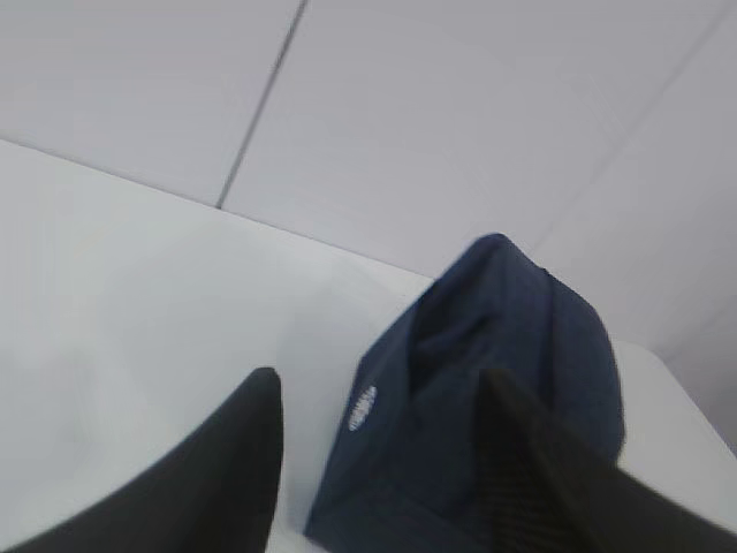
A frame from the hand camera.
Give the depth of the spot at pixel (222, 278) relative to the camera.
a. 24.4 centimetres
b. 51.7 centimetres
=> b
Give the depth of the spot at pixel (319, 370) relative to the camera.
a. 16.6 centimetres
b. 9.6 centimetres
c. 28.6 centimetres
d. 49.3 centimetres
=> d
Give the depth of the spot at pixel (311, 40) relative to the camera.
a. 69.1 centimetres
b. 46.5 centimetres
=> b
